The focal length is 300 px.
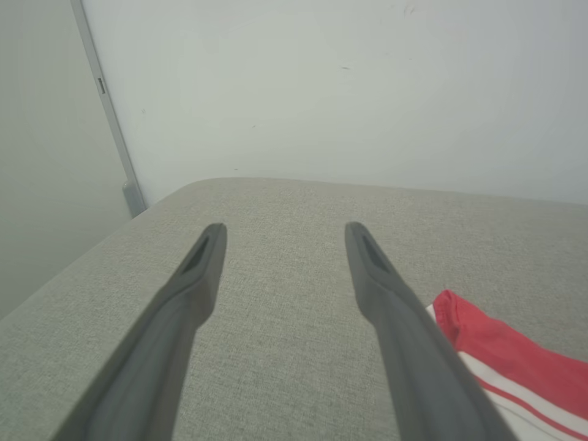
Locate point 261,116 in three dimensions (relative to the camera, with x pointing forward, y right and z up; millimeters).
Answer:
(678, -72, 239)

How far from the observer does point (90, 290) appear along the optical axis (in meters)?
0.316

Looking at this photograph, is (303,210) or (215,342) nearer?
(215,342)

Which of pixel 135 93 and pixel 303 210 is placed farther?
pixel 135 93

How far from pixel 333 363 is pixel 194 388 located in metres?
0.101

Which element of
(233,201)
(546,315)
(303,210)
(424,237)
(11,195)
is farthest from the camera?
(11,195)

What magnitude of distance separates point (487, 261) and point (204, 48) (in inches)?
26.03

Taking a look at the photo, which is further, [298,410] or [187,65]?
[187,65]

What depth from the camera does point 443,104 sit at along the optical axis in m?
0.553

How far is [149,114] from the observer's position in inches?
30.42

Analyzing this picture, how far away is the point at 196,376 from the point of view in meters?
0.222

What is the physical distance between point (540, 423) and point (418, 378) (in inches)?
6.93

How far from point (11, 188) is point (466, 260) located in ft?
2.682

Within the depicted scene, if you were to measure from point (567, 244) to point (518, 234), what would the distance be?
0.047 metres

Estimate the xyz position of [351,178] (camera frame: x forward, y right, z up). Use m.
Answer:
(0.687, 0.135, 0.098)

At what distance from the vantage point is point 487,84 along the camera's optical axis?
0.514 m

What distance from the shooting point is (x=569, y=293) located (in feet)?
0.828

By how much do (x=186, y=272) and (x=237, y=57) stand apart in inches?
25.78

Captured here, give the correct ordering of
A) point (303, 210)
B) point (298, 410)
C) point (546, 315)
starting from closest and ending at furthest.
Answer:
1. point (298, 410)
2. point (546, 315)
3. point (303, 210)

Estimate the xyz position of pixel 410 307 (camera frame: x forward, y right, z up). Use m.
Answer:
(0.070, 0.027, -0.020)

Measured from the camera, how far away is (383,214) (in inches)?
15.31

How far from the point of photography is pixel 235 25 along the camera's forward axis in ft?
1.936

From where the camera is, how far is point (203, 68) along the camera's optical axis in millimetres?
659
